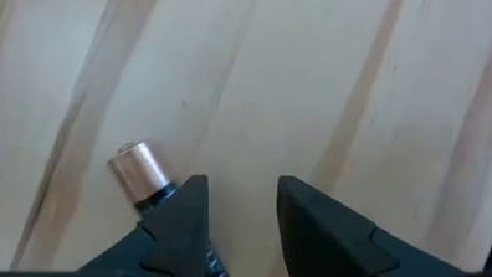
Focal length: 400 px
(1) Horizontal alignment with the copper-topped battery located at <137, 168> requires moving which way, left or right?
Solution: left
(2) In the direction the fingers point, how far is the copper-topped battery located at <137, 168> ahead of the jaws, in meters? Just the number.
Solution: 0.015
